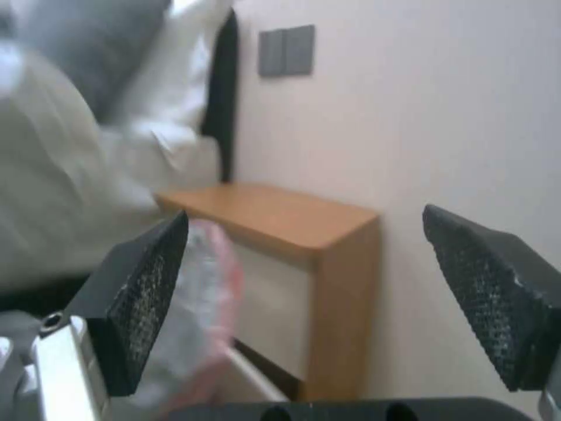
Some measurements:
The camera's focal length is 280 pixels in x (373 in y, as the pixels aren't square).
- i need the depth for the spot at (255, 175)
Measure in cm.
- 85.8 cm
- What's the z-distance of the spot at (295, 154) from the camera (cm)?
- 78.8 cm
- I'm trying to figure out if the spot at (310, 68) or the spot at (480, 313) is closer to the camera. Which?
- The spot at (480, 313)
